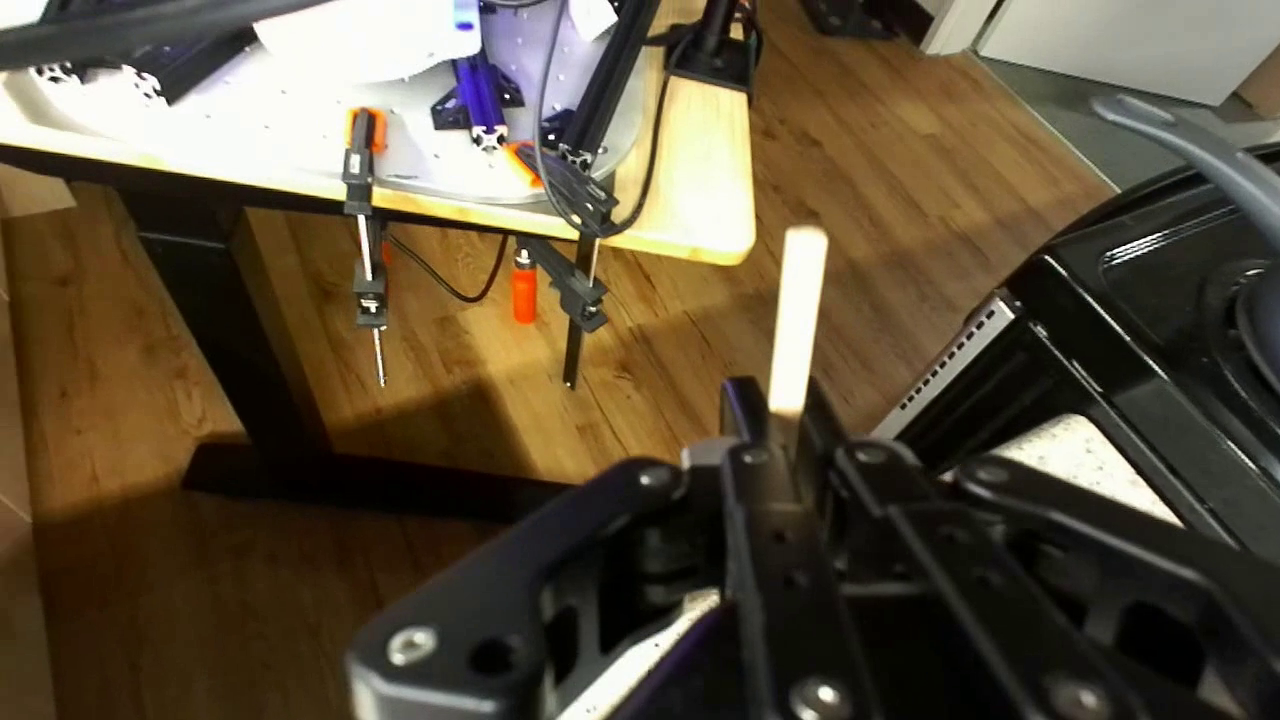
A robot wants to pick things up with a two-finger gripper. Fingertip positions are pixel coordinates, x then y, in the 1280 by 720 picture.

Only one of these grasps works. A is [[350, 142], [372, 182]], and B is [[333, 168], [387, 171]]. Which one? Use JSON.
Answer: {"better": "B", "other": "too_narrow"}

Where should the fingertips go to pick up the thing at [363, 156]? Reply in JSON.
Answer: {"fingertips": [[331, 160], [389, 163]]}

